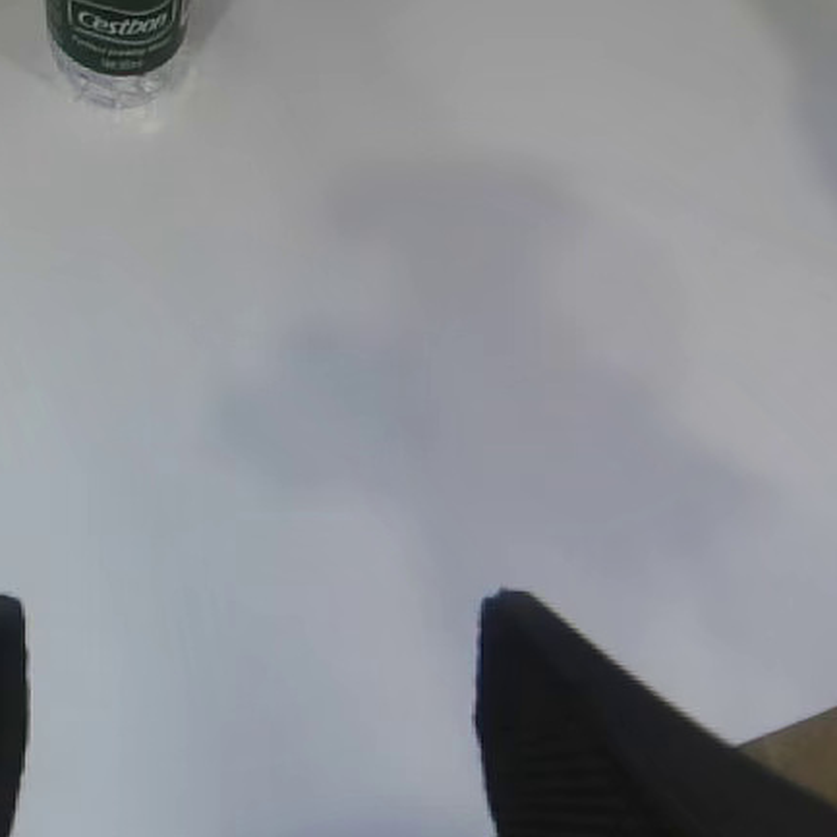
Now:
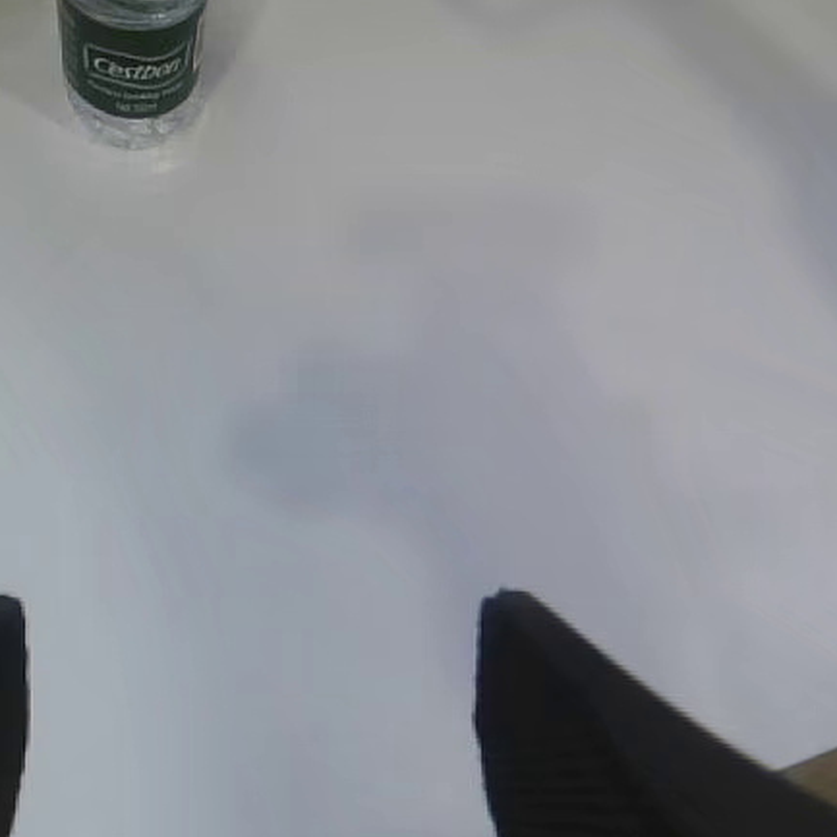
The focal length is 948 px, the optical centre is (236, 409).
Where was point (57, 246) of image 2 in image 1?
[40, 207]
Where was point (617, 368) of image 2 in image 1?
[606, 336]
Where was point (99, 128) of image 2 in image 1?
[84, 86]
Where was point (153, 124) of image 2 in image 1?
[139, 82]
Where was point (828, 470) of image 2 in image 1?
[814, 440]
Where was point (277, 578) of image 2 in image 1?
[261, 545]
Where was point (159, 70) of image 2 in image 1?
[145, 25]
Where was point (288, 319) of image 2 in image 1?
[276, 284]
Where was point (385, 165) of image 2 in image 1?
[375, 128]
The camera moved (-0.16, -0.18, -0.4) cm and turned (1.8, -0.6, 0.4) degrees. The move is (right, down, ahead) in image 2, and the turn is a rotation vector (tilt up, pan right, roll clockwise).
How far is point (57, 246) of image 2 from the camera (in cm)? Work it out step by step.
In image 1: (40, 207)
Lens distortion: small
Corrected for the turn = (40, 207) rotated by (-1.8, 0.6, -0.4) degrees = (50, 240)
Disparity in x = 50 − 57 = -7 px, too small to triangulate
Depth by eye ≈ 40.9 cm
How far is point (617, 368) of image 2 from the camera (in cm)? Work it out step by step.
In image 1: (606, 336)
Lens distortion: small
Corrected for the turn = (606, 336) rotated by (-1.8, 0.6, -0.4) degrees = (616, 363)
Disparity in y = 363 − 368 = -5 px, too small to triangulate
Depth by eye ≈ 41.7 cm
